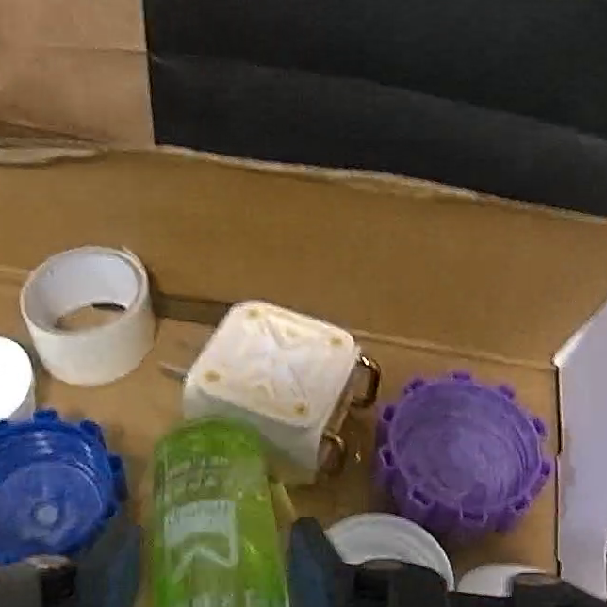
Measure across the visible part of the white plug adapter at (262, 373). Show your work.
True size ≈ 4.6 cm
Opposite edges: (206, 342), (343, 419)
Size in the image = √((343 − 206)² + (419 − 342)²) = 157 px
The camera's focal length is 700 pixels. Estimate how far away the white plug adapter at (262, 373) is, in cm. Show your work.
Distance = focal length × true size / size in the image = 700 × 4.6 / 157 = 20.5 cm
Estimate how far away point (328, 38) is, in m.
0.243
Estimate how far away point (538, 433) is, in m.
0.195
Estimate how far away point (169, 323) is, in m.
0.257
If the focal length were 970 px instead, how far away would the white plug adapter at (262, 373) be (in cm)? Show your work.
Distance = focal length × true size / size in the image = 970 × 4.6 / 157 = 28.4 cm
